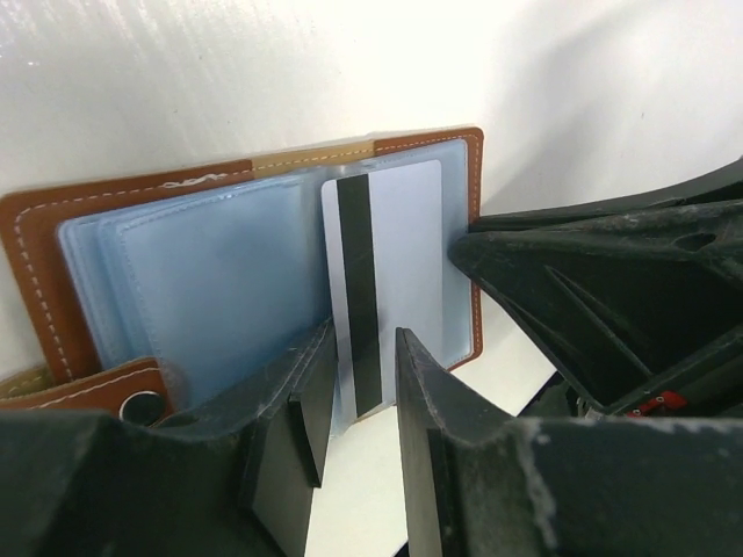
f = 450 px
Suppose the brown cover @ 31,214 gets flicked horizontally so it crosses the whole picture before leaving. Does it go right or left?
right

If you kept only the pixel columns with index above width / 2, would the round metal snap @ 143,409 still be visible?
no

If you stood in front of the camera looking at it, would the round metal snap be on your right?
yes

